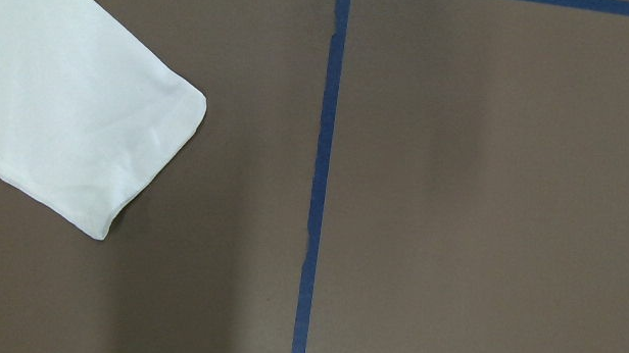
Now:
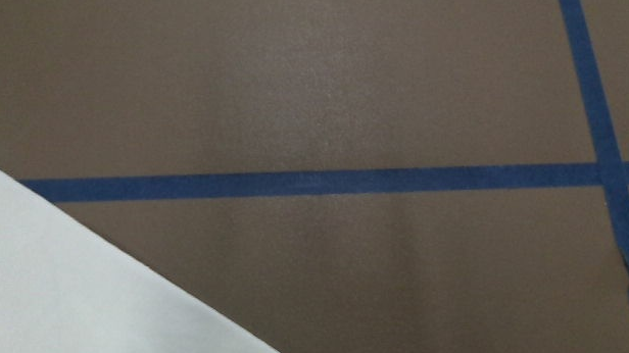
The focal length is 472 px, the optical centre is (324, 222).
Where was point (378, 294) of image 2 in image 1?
[199, 17]
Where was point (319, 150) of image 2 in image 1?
out of view
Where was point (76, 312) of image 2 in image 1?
[39, 1]
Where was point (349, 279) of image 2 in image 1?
[185, 6]
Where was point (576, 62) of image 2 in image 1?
out of view
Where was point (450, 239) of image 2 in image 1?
out of view
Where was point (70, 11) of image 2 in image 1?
out of view
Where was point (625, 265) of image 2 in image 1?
[336, 24]
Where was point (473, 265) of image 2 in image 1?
[253, 10]
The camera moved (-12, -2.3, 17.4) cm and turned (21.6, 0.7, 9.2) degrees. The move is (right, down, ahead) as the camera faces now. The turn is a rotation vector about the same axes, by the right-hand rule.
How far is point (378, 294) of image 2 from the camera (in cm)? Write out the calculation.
Match in image 1: (199, 17)
Lens distortion: small
With the camera's turn undone = (199, 17) rotated by (-21.6, -0.7, -9.2) degrees = (187, 226)
Shift in x = 187 − 378 = -191 px
Pixels from centre = 187 − 324 = -137 px
Depth = (focal length × move right − pixels from centre × move ahead) / shift = (472 × (-12) − (-137) × 17.4) / (-191) = (-5664 − (-2383.8)) / (-191) = -3280.2 / (-191) = 17.2 cm
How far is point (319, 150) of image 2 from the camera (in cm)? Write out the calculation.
Match in image 1: out of view, so can't triangulate
Depth by eye ≈ 19.0 cm
